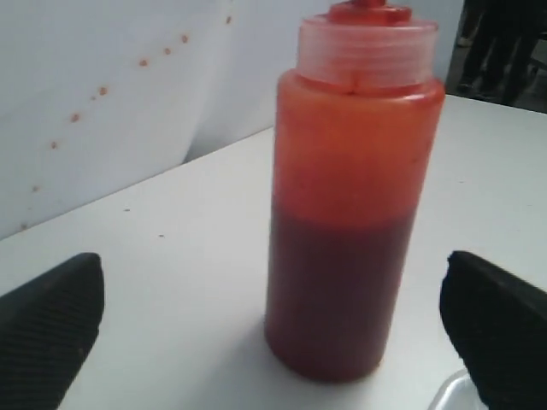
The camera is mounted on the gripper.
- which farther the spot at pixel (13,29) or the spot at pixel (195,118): The spot at pixel (195,118)
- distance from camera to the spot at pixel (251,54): 43.3 cm
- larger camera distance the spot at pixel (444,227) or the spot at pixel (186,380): The spot at pixel (444,227)
